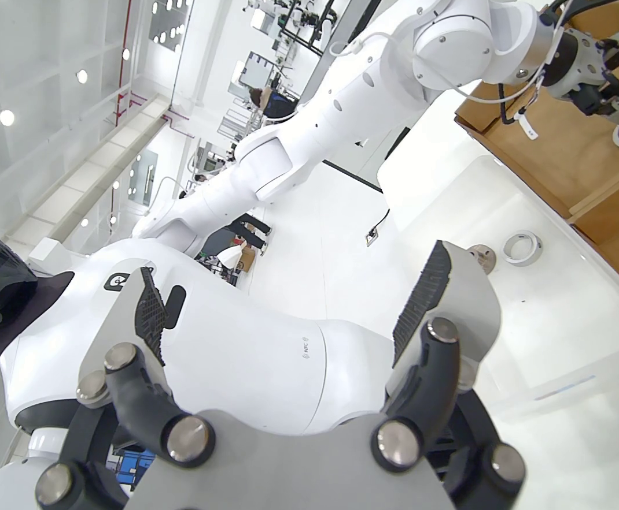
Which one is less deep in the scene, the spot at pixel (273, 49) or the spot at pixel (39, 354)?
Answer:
the spot at pixel (39, 354)
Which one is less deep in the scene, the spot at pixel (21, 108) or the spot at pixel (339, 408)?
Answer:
the spot at pixel (339, 408)
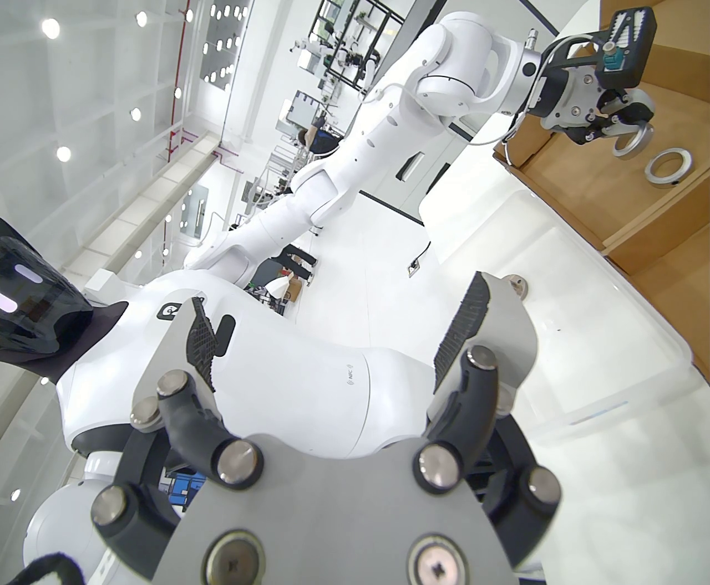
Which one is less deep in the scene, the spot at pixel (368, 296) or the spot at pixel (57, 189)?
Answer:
the spot at pixel (368, 296)
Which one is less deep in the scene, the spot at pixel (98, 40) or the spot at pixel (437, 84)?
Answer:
the spot at pixel (437, 84)
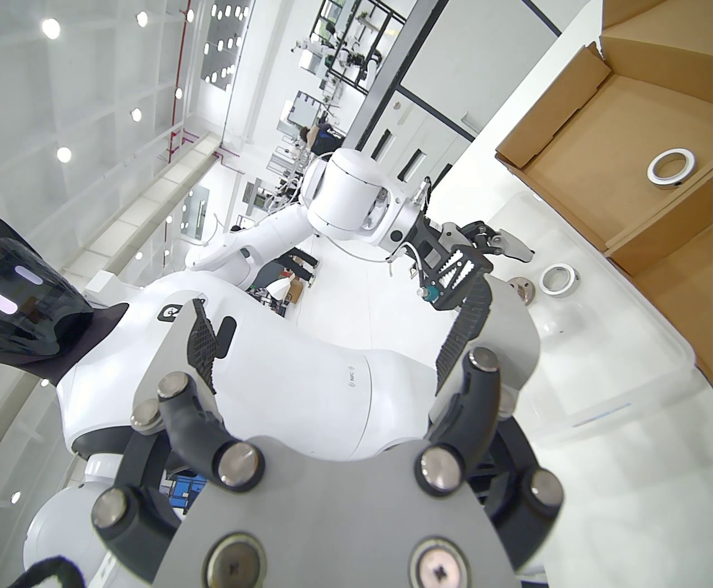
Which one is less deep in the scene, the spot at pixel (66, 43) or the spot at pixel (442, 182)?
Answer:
the spot at pixel (442, 182)
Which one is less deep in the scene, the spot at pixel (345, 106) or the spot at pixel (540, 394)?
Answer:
the spot at pixel (540, 394)
